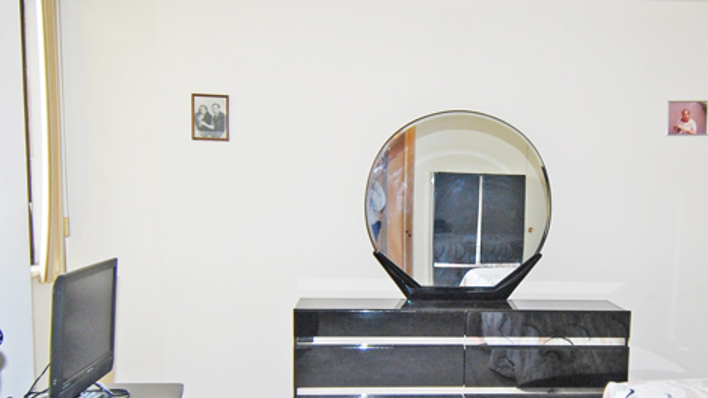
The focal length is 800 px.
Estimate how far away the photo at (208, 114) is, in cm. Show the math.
Endpoints: (210, 94), (210, 140)
True span ≈ 26.1 cm
Span in the image = 140 - 94 = 46 px
Depth = focal length × true span / span in the image = 800 × 26.1 / 46 = 453.9 cm
